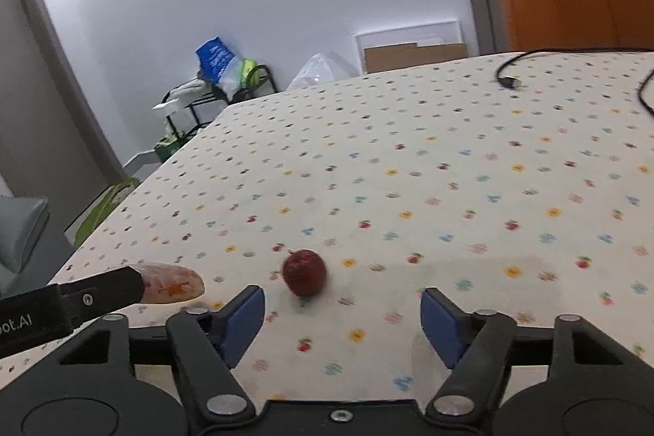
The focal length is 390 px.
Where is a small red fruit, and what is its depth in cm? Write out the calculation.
Pixel: (305, 272)
Edge pixels: (291, 252), (319, 294)
Size in pixels = sqrt((319 - 291)^2 + (294 - 252)^2) = 50 px
Physical size: about 2.6 cm
Depth = focal length * physical size / size in pixels = 390 * 2.6 / 50 = 20.3 cm
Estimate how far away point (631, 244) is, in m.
0.158
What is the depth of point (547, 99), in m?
0.298
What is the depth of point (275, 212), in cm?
27.6
